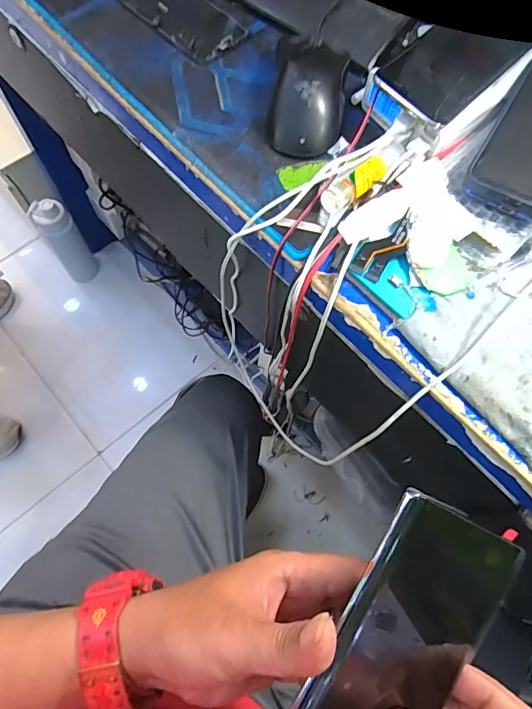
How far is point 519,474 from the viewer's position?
0.314 metres

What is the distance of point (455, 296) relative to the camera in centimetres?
34.6

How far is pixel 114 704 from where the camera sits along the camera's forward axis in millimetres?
240

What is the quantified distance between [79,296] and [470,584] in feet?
3.989

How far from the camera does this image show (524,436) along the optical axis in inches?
12.25

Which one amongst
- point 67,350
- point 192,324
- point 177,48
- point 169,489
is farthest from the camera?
point 67,350

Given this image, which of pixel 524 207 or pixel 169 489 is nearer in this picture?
pixel 524 207

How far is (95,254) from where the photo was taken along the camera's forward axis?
1.249m

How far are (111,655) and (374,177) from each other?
14.62 inches

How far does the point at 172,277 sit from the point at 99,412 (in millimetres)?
379

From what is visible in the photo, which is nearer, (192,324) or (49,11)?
(49,11)

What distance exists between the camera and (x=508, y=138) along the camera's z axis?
347 millimetres

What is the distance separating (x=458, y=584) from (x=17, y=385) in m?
1.178

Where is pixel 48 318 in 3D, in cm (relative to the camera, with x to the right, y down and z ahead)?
(-58.2, -9.7, 121.5)

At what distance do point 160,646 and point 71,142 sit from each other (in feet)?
2.832

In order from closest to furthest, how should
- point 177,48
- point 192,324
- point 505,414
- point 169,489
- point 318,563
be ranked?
point 318,563, point 505,414, point 177,48, point 169,489, point 192,324

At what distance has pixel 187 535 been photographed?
0.485 meters

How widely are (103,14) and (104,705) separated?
1.877 ft

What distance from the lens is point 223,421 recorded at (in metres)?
0.564

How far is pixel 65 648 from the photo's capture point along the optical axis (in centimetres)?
25.1

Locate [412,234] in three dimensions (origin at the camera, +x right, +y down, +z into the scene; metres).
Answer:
(0.114, -0.094, 0.356)

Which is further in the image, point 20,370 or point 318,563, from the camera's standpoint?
point 20,370

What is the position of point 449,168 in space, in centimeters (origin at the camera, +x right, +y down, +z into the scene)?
(15.0, -15.2, 37.1)
